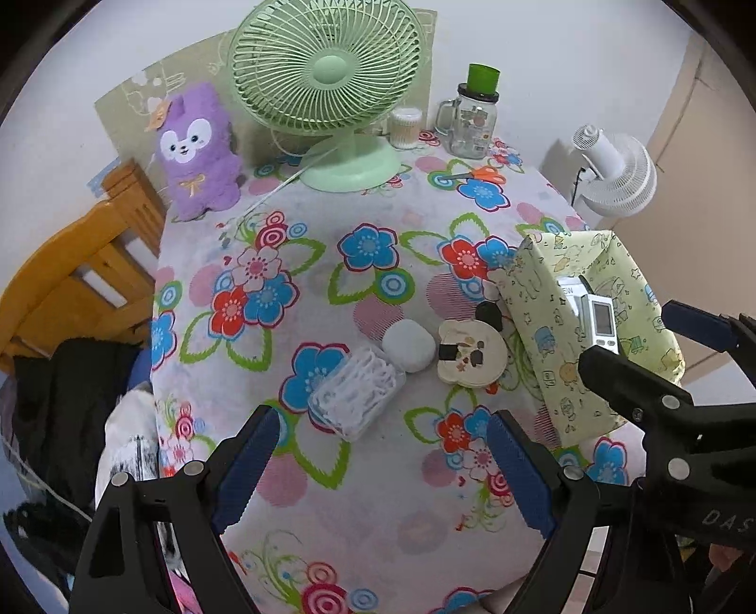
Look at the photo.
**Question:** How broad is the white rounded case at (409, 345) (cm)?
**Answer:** 6cm

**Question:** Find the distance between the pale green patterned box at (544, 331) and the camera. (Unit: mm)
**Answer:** 249mm

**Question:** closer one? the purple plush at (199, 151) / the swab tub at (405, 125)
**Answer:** the purple plush

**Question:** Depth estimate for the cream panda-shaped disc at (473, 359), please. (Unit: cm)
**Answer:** 29cm

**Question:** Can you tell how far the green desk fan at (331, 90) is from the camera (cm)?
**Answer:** 22cm

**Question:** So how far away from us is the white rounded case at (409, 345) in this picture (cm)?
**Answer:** 28cm

